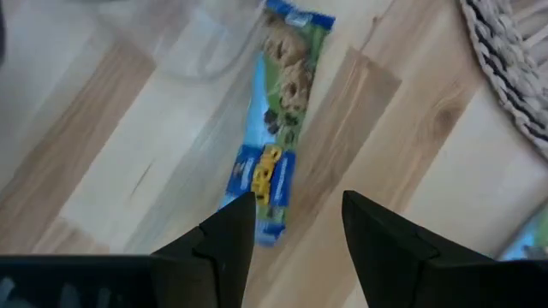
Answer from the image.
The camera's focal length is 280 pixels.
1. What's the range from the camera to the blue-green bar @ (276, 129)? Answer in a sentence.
The distance from the camera to the blue-green bar @ (276, 129) is 6.0 in.
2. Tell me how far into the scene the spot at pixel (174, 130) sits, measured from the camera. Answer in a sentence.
The estimated depth of the spot at pixel (174, 130) from the camera is 6.4 in.
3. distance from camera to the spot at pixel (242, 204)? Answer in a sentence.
Along the camera's viewing axis, the spot at pixel (242, 204) is 3.6 in out.
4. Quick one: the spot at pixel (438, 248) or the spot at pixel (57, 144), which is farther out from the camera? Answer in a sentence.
Between the spot at pixel (57, 144) and the spot at pixel (438, 248), the object deeper in the scene is the spot at pixel (57, 144).
